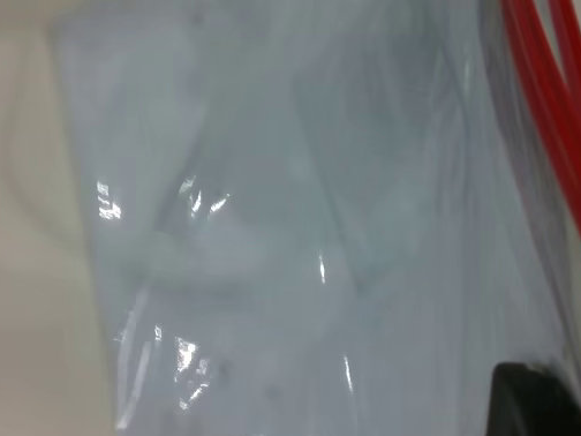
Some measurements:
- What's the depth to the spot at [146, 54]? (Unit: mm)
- Maybe 350 millimetres.
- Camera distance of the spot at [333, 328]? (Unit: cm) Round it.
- Approximately 27 centimetres.
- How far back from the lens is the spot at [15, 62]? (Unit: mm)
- Close to 364 millimetres.
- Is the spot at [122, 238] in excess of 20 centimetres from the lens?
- yes
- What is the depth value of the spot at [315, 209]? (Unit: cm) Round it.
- Depth: 30 centimetres.
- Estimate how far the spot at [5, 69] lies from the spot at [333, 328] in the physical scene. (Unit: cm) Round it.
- That's roughly 22 centimetres.
